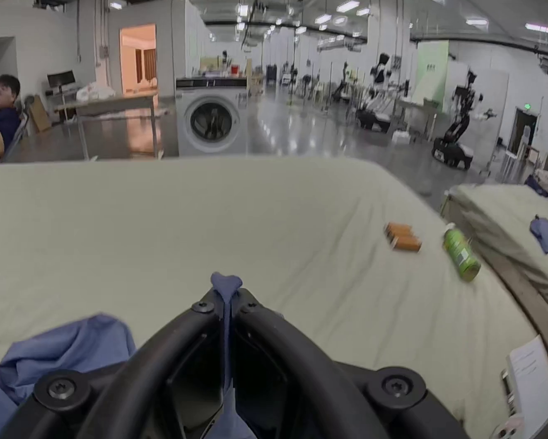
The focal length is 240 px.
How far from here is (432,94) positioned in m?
3.710

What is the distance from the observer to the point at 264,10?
5.632 metres

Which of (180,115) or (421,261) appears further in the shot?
(180,115)

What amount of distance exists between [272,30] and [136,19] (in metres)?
4.174

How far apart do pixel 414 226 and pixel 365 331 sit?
0.385 metres

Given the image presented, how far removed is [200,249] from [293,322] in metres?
0.227

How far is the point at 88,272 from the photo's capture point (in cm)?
34.3

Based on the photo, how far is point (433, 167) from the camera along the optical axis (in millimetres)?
2897

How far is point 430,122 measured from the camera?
4.310 metres

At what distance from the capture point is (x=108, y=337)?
9.77 inches

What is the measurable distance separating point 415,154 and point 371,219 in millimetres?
3541

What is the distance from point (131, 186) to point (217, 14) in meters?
8.274

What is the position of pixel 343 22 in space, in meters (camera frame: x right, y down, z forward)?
(2.700, -6.418, 5.899)

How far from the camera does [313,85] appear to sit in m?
6.610

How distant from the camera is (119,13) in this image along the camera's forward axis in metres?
3.709

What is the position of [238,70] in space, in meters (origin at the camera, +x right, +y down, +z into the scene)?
(-0.261, -1.238, 1.680)

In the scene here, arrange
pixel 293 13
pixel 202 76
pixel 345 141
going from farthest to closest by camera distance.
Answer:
pixel 293 13 > pixel 345 141 > pixel 202 76

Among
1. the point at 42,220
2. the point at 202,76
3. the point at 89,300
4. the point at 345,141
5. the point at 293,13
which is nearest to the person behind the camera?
the point at 89,300

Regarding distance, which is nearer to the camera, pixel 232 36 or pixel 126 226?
pixel 126 226

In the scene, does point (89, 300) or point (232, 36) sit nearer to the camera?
point (89, 300)

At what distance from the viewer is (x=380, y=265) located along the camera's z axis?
46.7cm

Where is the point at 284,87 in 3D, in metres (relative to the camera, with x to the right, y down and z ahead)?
(0.453, -4.154, 6.714)

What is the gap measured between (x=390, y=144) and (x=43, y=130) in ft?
23.709
